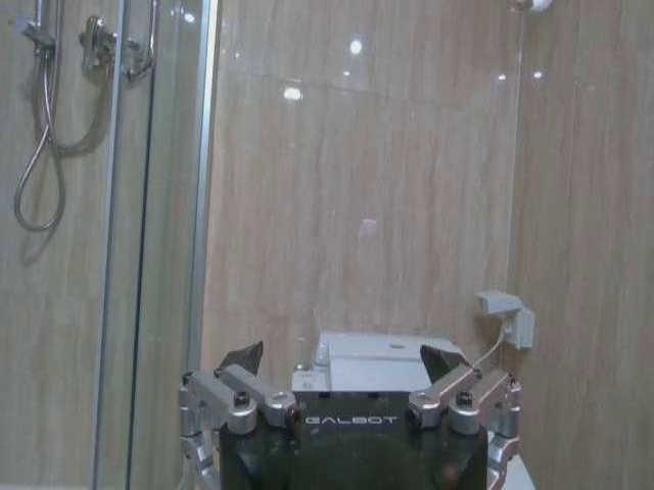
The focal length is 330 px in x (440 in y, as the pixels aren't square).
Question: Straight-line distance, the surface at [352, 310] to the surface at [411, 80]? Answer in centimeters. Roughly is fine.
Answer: 61

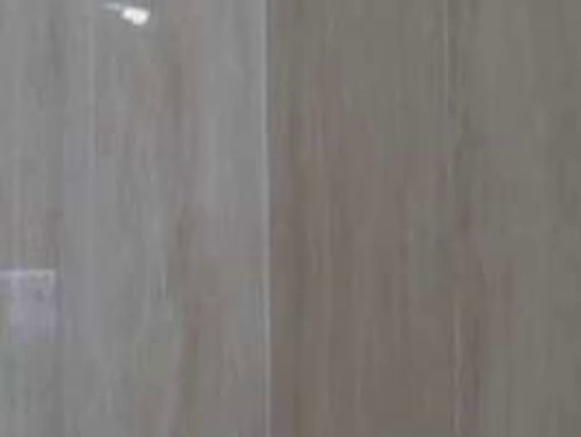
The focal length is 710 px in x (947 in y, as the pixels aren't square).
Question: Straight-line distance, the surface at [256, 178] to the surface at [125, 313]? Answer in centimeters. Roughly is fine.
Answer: 14

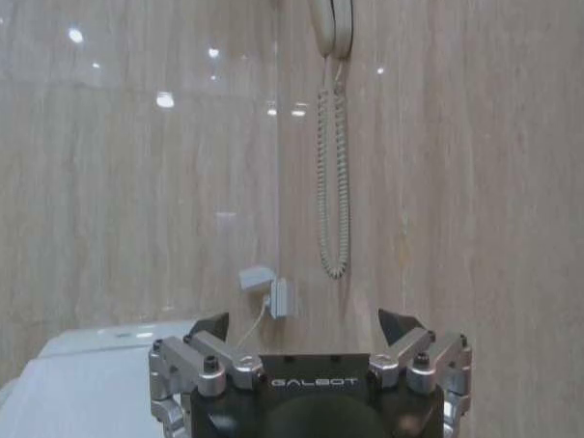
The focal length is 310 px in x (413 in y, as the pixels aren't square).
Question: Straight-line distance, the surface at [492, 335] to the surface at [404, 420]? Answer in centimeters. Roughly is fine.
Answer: 18

